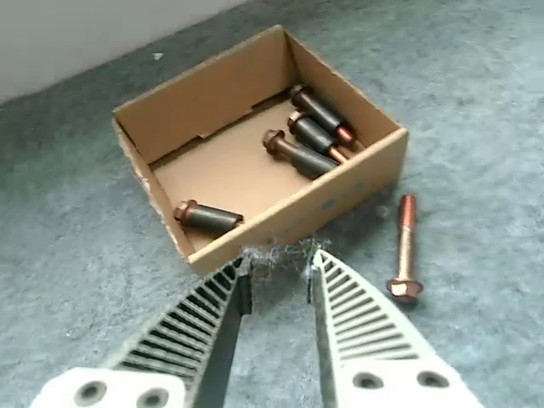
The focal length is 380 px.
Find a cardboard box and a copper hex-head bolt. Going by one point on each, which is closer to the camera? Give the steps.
Cardboard box: pixel (191, 132), depth: about 31.5 cm
Copper hex-head bolt: pixel (403, 286), depth: about 21.6 cm
Comparison: 21.6 < 31.5
Answer: copper hex-head bolt
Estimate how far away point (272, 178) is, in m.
0.290
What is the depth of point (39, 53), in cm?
39.2
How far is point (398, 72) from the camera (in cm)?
33.0
